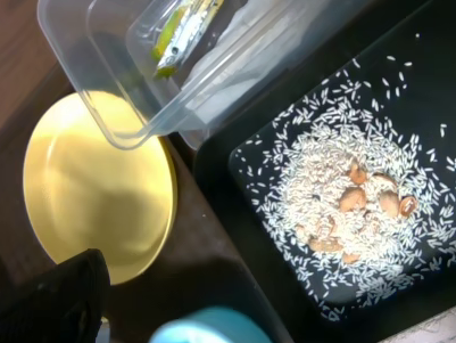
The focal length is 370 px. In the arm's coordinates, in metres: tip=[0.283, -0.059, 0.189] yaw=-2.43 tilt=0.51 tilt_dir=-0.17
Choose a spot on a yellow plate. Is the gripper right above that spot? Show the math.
Yellow plate: at (99, 188)
Spot straight below the gripper: (371, 186)
Gap right in the image ≈ -0.268 m
Gap up in the image ≈ -0.018 m
Image right, in the arm's axes = (cos(yaw), sin(yaw)) = (cos(-2.43), sin(-2.43)) = (-0.757, -0.653)
Image up, in the arm's axes = (-sin(yaw), cos(yaw)) = (0.653, -0.757)
Move = gap right · image right + gap up · image up = -0.268 · (-0.757, -0.653) + (-0.018) · (0.653, -0.757) = (0.191, 0.189) m
Target = tip + move = (0.283, -0.059) + (0.191, 0.189) = (0.474, 0.130) m
Distance to move = √(0.191² + 0.189²) = 0.269 m
Lined up (within 0.02 m)? 0.269 ≥ 0.02, so no
